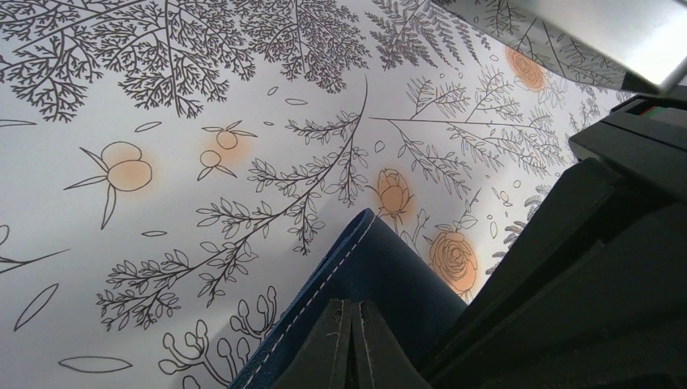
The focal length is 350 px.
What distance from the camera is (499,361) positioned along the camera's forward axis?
7.3 cm

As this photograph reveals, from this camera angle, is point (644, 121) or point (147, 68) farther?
point (147, 68)

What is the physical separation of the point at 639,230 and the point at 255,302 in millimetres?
92

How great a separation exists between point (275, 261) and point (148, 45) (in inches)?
3.16

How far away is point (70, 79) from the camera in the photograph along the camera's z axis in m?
0.10

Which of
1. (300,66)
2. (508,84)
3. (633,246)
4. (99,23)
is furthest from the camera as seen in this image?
(508,84)

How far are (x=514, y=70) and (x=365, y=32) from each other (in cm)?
12.4

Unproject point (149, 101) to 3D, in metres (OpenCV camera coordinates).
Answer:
(-0.060, -0.028, 0.106)

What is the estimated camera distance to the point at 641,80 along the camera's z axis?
0.165 feet

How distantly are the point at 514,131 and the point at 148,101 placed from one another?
0.624 ft

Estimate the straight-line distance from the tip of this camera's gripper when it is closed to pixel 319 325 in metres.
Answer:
0.02

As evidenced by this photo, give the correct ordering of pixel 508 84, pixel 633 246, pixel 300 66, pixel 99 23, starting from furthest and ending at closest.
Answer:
pixel 508 84 → pixel 300 66 → pixel 99 23 → pixel 633 246

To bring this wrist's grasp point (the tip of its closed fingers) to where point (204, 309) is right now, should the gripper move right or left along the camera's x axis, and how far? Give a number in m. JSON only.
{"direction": "left", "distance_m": 0.040}

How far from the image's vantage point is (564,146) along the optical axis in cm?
23.5

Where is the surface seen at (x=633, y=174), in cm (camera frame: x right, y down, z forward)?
(5.9, -0.4, 7.1)

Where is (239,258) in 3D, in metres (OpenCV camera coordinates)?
(-0.031, 0.019, 0.104)

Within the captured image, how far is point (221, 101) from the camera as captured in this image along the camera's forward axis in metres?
0.12

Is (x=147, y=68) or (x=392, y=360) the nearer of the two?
(x=392, y=360)

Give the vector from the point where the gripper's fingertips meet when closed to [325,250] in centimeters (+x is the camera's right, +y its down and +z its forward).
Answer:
(-0.9, -1.5, 2.4)

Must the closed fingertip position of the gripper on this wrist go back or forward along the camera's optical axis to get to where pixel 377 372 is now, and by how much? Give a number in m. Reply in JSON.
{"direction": "back", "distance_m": 0.037}

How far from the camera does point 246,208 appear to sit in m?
0.11

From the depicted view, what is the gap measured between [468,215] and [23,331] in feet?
0.51

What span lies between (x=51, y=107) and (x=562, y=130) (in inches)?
10.84

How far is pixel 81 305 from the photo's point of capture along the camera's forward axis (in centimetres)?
8.2

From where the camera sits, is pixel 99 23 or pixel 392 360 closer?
pixel 392 360

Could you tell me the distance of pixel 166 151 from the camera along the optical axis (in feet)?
0.34

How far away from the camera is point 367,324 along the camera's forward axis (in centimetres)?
7.7
